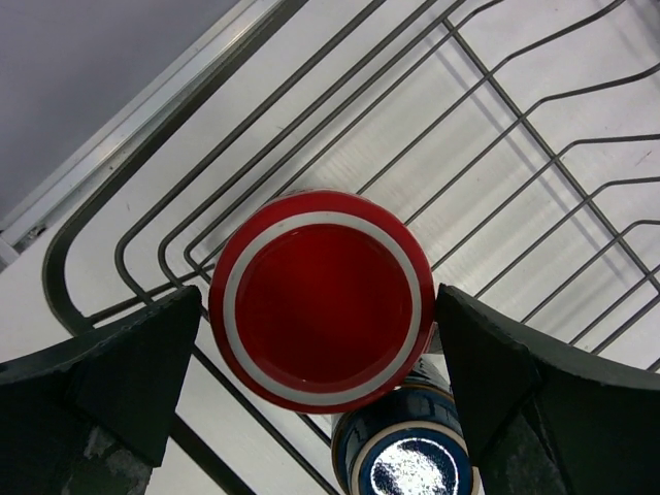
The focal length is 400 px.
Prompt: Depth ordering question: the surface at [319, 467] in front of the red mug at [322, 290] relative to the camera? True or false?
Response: False

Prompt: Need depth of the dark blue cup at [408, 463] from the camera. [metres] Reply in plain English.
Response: The z-distance from the camera to the dark blue cup at [408, 463] is 0.152 metres.

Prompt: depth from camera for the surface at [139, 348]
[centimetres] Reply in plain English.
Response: The surface at [139, 348] is at a depth of 10.7 centimetres.

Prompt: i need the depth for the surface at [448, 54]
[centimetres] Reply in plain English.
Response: The surface at [448, 54] appears at a camera distance of 24.0 centimetres.

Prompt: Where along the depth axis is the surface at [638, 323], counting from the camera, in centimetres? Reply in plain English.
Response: The estimated depth of the surface at [638, 323] from the camera is 26.1 centimetres.

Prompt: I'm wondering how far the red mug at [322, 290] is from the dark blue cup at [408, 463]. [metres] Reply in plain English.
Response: The straight-line distance between the dark blue cup at [408, 463] and the red mug at [322, 290] is 0.075 metres.

